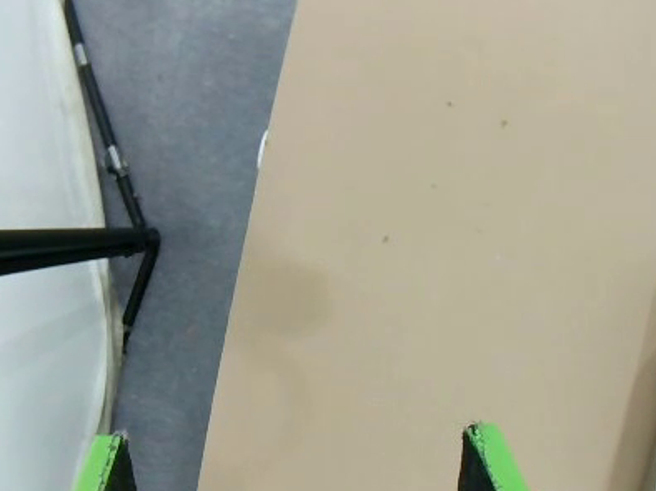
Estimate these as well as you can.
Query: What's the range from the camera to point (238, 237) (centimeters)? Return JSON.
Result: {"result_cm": 132.9}
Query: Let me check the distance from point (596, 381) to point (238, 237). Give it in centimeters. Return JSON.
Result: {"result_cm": 105.3}
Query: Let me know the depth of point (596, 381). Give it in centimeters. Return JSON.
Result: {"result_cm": 34.6}
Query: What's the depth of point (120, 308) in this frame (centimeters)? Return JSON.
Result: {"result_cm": 133.1}
